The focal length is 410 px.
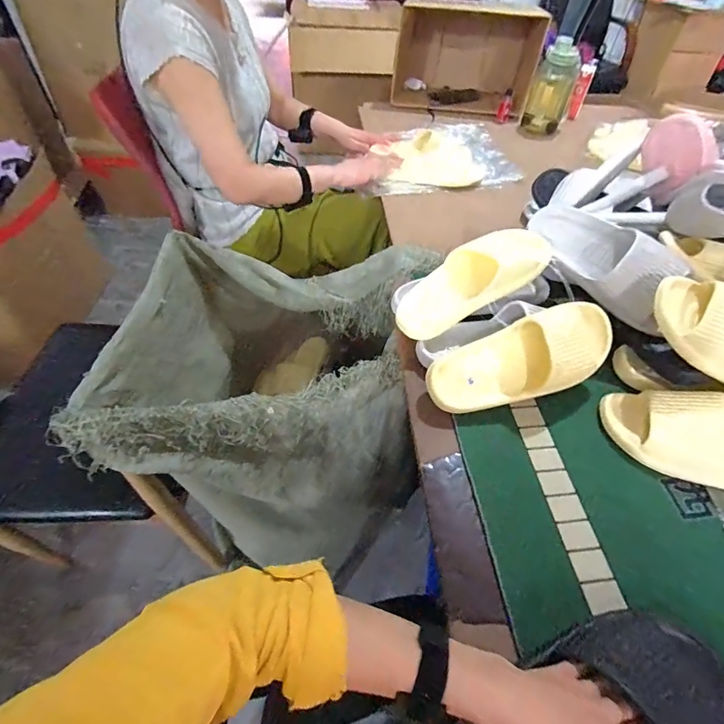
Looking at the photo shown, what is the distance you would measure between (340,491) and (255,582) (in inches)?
21.87

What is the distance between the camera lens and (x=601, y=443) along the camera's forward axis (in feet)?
1.767

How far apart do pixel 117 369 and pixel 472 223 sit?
0.706 meters

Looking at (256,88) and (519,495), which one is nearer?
(519,495)

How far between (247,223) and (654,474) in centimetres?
95.0

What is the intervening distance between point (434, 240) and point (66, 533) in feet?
3.555

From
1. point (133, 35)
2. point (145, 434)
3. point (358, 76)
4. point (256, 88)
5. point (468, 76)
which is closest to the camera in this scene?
point (145, 434)

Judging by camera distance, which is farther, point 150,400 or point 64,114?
point 64,114

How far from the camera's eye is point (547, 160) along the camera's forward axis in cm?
110.3

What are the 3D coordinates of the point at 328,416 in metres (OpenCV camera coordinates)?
(-0.057, 0.092, 0.700)

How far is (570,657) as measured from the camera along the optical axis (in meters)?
0.361

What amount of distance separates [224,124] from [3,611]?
45.82 inches

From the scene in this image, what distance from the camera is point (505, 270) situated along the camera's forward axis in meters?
0.571

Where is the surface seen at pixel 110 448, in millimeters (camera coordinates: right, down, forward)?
(-319, 110, 522)

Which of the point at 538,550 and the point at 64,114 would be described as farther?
the point at 64,114

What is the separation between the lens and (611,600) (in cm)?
41.7

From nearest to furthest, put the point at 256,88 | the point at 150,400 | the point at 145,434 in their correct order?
the point at 145,434 < the point at 150,400 < the point at 256,88

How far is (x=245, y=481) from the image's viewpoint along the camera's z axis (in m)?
0.675

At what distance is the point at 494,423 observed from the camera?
546 mm

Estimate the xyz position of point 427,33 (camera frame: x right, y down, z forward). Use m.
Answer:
(0.209, -1.045, 1.308)

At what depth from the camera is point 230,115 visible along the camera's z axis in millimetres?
861

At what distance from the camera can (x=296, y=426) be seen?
2.252ft

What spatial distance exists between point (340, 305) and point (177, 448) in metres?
0.438
